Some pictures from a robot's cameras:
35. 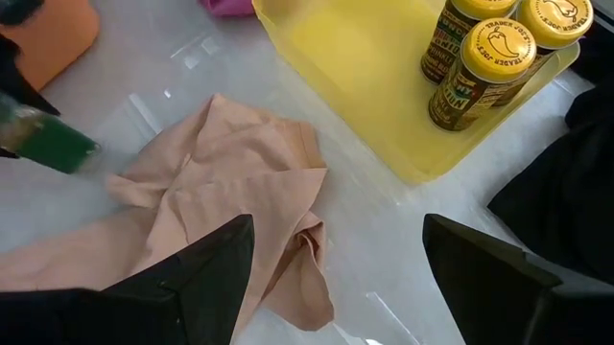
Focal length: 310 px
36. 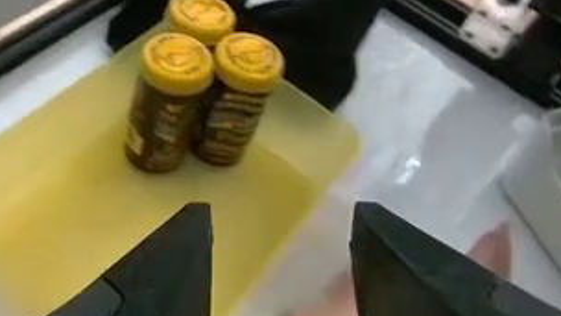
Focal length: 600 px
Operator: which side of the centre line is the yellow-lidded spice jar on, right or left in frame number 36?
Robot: Left
